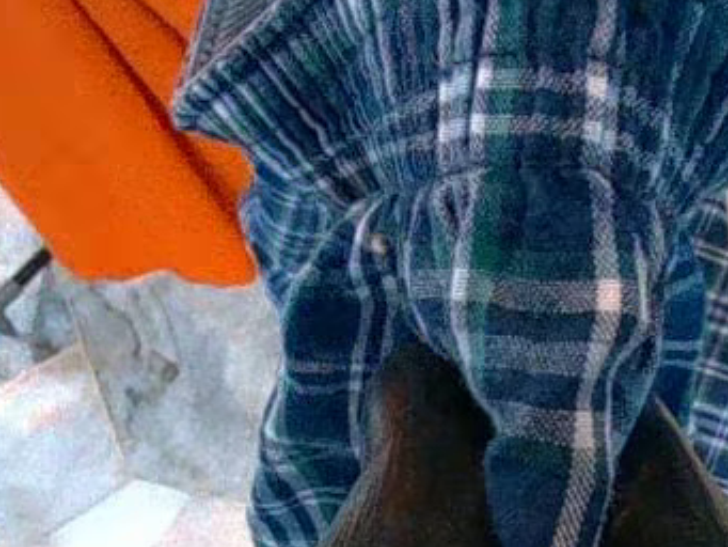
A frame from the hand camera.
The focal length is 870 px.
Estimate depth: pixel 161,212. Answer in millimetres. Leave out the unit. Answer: 643
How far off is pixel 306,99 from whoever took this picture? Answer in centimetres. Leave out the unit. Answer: 10.6
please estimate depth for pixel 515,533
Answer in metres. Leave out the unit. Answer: 0.060
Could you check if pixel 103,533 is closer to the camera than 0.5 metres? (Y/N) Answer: N.
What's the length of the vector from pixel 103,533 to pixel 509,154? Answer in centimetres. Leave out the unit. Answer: 89.1
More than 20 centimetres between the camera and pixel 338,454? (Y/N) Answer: N.
